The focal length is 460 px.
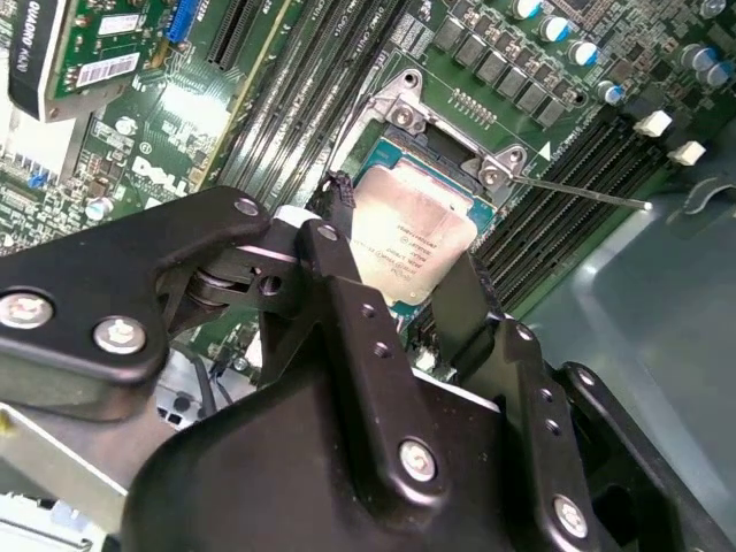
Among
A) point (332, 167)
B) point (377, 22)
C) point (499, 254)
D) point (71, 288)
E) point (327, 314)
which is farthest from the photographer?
point (499, 254)

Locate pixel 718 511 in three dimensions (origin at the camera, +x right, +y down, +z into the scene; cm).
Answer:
(9.9, 6.7, 12.7)

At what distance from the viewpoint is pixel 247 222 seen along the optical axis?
10.1cm

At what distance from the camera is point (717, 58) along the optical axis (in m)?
0.175

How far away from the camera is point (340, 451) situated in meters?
0.065

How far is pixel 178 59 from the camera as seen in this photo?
0.602ft

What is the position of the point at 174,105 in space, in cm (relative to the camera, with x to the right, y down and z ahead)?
(-8.2, -7.1, 19.3)

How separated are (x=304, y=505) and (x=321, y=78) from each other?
0.168 metres

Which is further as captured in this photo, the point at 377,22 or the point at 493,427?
the point at 377,22

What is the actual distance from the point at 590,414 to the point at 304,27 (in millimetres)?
164

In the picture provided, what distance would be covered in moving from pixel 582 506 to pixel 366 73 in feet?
0.546

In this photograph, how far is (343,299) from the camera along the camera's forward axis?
0.281 feet

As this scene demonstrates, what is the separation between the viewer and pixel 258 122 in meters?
0.192

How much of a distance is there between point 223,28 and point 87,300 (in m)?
0.143

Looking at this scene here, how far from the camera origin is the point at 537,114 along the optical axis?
0.610 ft

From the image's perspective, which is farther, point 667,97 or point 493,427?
point 667,97

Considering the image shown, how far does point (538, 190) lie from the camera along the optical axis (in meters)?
0.205

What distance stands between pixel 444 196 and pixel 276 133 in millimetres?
88

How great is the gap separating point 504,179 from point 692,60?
0.263 feet

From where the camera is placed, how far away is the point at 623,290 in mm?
199

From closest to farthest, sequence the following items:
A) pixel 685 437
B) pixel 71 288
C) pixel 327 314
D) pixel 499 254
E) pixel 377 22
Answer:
pixel 71 288
pixel 327 314
pixel 685 437
pixel 377 22
pixel 499 254

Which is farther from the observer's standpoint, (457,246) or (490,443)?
(457,246)

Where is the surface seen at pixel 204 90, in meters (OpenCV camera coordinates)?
(-0.068, -0.076, 0.190)
